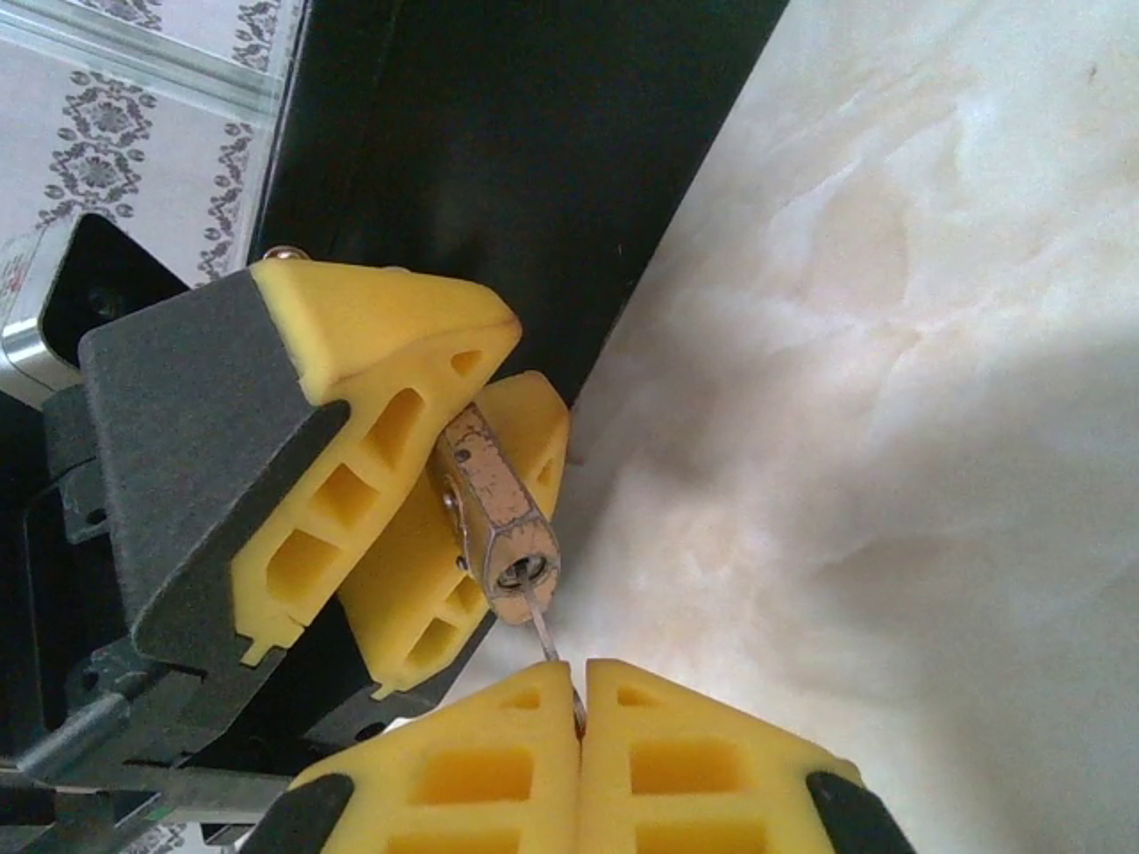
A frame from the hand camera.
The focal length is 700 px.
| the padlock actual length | 1.3 inches |
